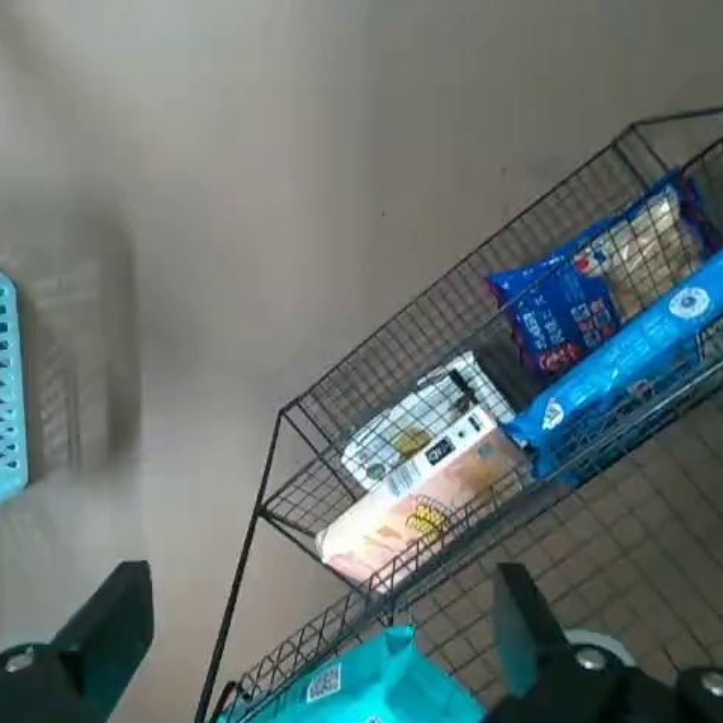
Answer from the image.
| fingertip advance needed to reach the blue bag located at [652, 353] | 21.1 cm |
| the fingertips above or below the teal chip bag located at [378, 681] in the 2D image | above |
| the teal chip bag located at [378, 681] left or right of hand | right |
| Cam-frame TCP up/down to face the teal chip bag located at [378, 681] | down |
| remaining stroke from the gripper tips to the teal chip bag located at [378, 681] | 6.0 cm |
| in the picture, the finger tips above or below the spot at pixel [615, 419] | below |
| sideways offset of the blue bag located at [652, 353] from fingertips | right 19.0 cm |
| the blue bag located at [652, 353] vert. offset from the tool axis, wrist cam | up 3.7 cm |
